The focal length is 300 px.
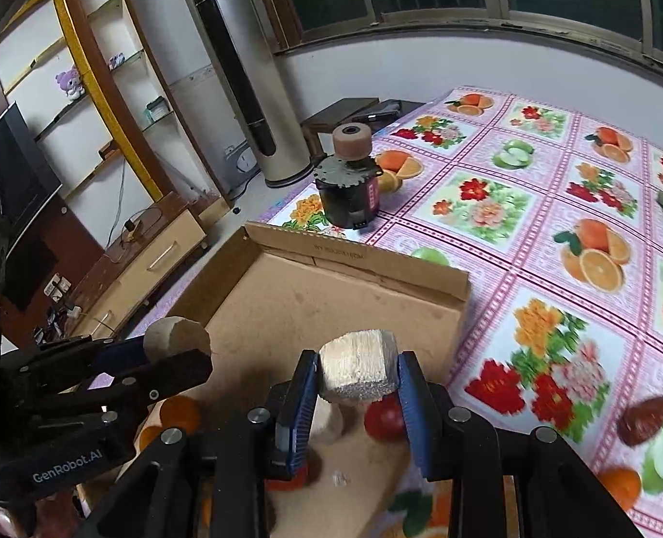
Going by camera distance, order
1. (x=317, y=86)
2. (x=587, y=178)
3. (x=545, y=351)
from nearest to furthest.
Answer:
(x=545, y=351), (x=587, y=178), (x=317, y=86)

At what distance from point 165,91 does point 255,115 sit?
60.2 cm

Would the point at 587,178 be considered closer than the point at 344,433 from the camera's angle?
No

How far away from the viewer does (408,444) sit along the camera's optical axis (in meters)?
0.146

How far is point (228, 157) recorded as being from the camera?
195.9cm

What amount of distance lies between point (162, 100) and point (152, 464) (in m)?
1.959

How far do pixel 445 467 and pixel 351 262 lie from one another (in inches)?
6.74

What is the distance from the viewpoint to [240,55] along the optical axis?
1.329 metres

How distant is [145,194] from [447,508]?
2.131m

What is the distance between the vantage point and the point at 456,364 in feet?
0.568

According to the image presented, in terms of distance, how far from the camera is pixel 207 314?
0.820 feet

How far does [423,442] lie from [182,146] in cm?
211.1

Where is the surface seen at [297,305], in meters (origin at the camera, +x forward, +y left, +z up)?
(0.234, 0.027, -0.029)

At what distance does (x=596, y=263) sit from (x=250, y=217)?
1.847 m

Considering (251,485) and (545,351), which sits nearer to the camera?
(251,485)

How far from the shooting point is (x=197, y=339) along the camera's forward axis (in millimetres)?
147

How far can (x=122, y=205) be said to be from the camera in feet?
5.211

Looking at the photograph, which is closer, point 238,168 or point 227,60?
point 227,60

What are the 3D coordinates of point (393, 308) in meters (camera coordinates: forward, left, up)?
(0.210, -0.045, -0.029)

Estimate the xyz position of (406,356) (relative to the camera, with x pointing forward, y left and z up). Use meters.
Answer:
(0.110, -0.029, -0.034)

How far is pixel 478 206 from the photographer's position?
26.0 cm

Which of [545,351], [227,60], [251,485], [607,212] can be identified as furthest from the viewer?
[227,60]

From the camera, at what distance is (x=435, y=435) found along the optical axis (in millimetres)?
68
